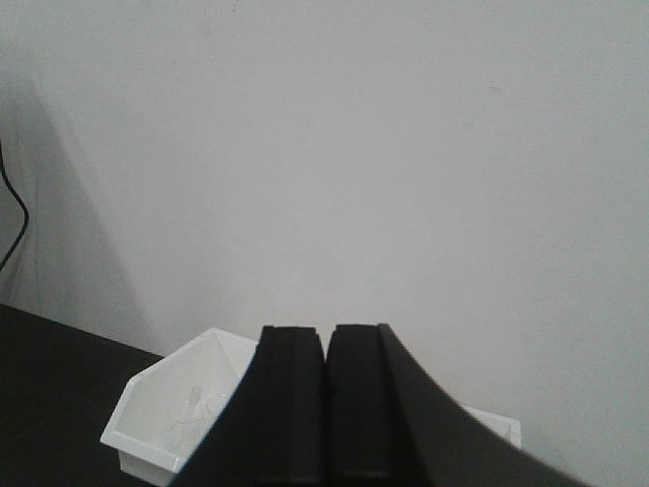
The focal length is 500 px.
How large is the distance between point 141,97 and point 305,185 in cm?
33.3

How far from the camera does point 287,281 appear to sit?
81.0 centimetres

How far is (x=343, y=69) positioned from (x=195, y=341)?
0.460 meters

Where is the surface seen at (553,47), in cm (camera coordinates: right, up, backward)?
(27.9, 22.3, -61.9)

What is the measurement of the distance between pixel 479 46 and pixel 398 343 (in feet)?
2.056

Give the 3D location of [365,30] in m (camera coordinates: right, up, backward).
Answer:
(0.055, 0.275, -0.696)

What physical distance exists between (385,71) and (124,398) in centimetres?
55.0

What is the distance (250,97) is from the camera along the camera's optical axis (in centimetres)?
77.8

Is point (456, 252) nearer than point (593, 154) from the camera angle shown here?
No

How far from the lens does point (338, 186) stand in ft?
2.465

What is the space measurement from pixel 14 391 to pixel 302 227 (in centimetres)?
51.1

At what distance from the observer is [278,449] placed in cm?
7.6

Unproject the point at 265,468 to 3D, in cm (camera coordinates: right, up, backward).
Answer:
(-0.9, -3.4, -7.2)

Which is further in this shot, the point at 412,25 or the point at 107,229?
the point at 107,229

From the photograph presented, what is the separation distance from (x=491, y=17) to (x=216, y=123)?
0.433 meters

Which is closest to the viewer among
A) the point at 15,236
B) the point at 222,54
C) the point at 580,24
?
the point at 580,24

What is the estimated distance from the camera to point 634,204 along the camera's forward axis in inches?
24.30

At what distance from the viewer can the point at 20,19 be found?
3.013 feet

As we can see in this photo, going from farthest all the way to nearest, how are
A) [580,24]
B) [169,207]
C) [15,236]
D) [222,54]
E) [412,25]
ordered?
[15,236] > [169,207] > [222,54] > [412,25] > [580,24]

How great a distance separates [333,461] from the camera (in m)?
0.076

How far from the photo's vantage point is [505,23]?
0.633 meters

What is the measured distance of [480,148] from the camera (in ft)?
2.198

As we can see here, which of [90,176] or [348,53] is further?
[90,176]
